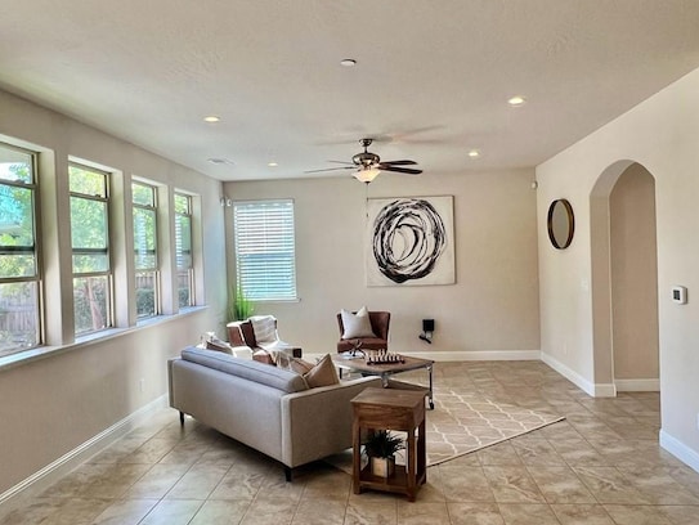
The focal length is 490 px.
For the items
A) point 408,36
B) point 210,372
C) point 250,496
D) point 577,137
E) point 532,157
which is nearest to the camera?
point 408,36

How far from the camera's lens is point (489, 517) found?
9.62 feet

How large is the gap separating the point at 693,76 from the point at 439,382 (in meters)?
4.08

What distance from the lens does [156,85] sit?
3222mm

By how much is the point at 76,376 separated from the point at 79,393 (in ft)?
0.46

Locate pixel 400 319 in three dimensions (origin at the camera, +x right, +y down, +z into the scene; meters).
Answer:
(0.77, 0.86, 7.39)

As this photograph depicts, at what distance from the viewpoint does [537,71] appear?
10.5 ft

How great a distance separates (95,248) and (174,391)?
152cm

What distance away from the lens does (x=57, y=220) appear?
146 inches

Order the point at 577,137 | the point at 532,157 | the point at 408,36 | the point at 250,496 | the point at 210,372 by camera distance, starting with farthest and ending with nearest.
the point at 532,157
the point at 577,137
the point at 210,372
the point at 250,496
the point at 408,36

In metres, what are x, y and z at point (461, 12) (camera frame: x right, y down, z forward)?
(0.54, -1.21, 2.36)

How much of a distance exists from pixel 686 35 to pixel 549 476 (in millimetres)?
2892

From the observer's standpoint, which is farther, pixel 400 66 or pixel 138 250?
pixel 138 250

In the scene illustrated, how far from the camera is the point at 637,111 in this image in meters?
4.08

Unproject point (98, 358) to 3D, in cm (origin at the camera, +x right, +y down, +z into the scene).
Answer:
(-217, 83, 418)

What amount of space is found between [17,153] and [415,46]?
294 cm

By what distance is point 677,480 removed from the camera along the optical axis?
334cm

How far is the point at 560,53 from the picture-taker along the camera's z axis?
2919mm

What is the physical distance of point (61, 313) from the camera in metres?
3.74

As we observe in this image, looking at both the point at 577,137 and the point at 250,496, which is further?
the point at 577,137

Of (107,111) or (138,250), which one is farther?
(138,250)

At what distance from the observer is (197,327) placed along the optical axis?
643 centimetres

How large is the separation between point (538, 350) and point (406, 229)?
2620 millimetres
